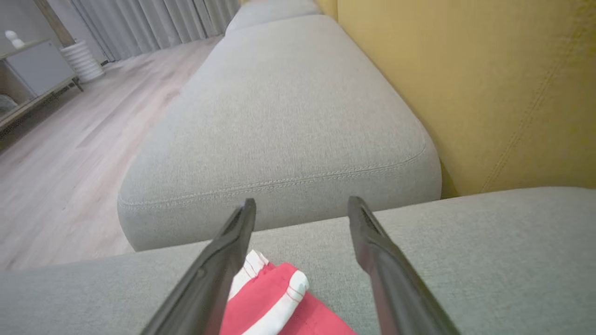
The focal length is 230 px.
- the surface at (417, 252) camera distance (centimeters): 19.5
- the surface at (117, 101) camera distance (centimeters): 172.4
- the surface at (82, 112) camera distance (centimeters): 169.4
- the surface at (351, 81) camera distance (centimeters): 47.9
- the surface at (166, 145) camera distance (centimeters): 41.0
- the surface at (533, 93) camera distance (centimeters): 24.9
